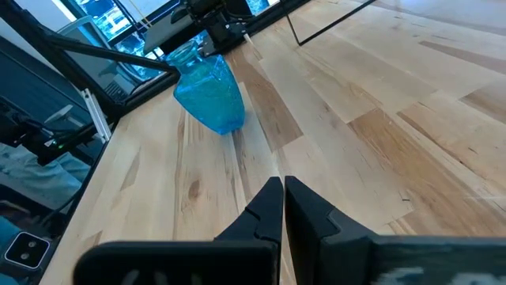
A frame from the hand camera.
**Question:** Longest visible extent of the blue vase?
**Answer:** 12.7 cm.

**Question:** Find the distance between the blue vase and the camera.
**Answer:** 32.9 cm.

**Question:** narrower than 10 cm, the blue vase? Yes or no?
**Answer:** Yes.

